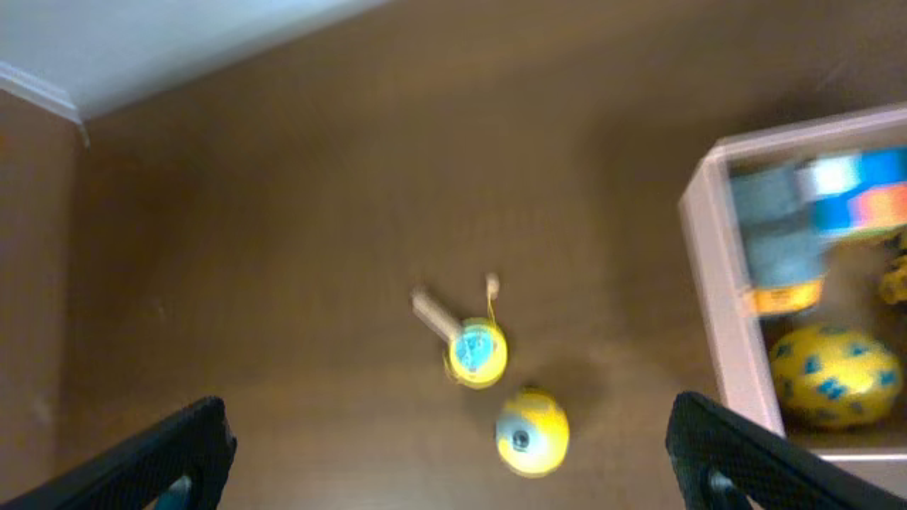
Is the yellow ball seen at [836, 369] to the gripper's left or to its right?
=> right
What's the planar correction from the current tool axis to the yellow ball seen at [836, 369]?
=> right by 9.3 in; down by 4.5 in
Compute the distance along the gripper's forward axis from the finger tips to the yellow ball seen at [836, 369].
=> about 6.0 in
